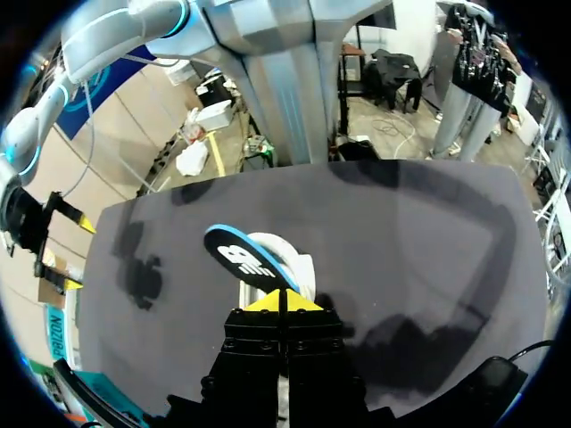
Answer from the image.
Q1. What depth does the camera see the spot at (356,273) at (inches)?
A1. Approximately 10.4 inches

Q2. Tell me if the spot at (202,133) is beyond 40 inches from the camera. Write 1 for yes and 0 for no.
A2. 1

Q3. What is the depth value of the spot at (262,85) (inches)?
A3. Approximately 19.0 inches

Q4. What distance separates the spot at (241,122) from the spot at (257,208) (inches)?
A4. Approximately 80.5 inches

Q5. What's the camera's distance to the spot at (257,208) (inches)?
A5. Approximately 14.3 inches

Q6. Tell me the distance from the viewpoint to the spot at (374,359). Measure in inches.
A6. Approximately 7.5 inches

